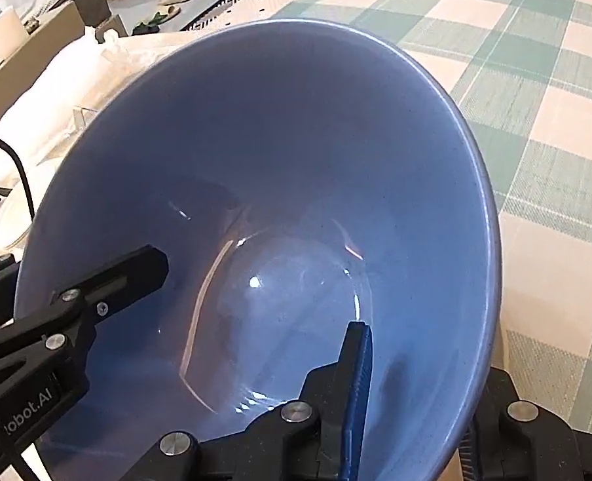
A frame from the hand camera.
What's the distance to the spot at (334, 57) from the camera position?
130mm.
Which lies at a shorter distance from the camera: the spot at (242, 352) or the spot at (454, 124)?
The spot at (454, 124).
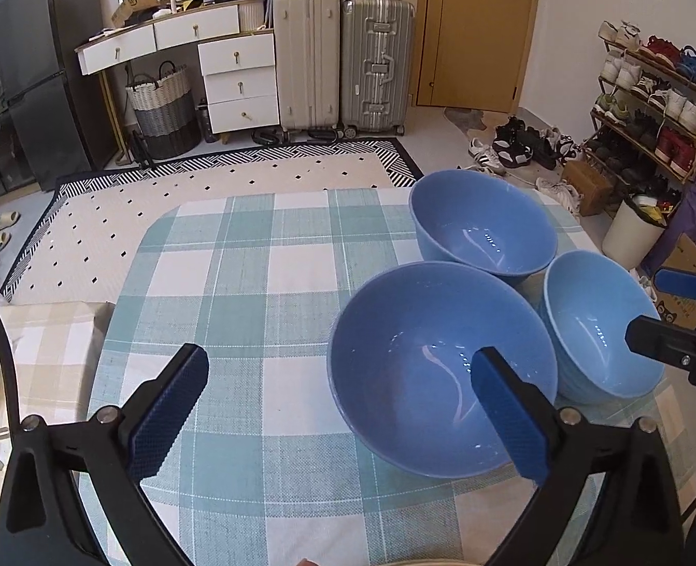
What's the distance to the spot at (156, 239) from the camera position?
463mm.
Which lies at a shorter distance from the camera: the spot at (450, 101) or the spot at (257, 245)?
The spot at (257, 245).
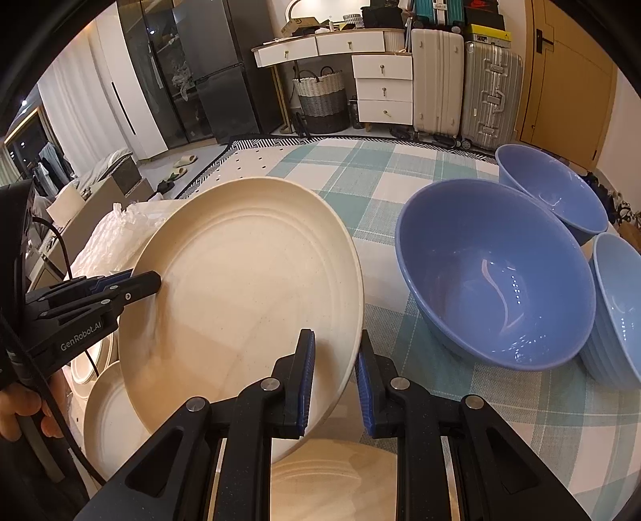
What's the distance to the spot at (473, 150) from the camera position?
1295mm.
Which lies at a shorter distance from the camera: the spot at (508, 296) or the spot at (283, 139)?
The spot at (508, 296).
